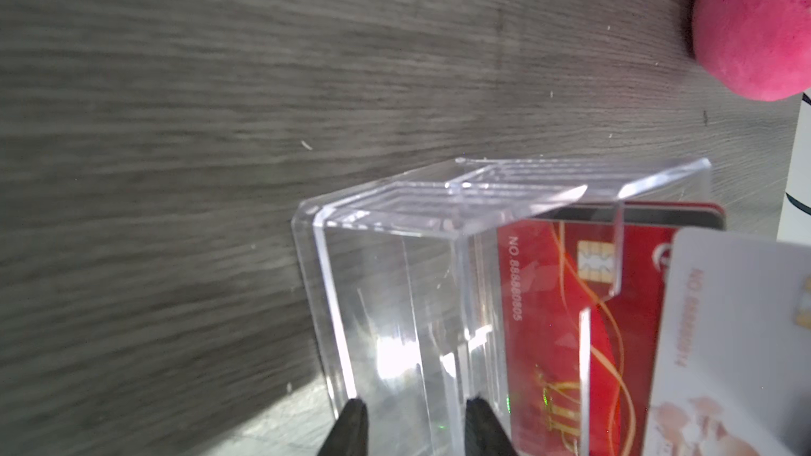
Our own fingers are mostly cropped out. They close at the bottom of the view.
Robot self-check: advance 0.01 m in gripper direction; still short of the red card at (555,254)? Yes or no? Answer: Yes
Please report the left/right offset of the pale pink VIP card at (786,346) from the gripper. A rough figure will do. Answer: Estimate: 0.08 m to the right.
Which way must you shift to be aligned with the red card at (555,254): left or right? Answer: Right, no doubt.
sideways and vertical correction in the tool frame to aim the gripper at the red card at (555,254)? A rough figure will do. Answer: The gripper should go 0.04 m to the right and 0.03 m up.
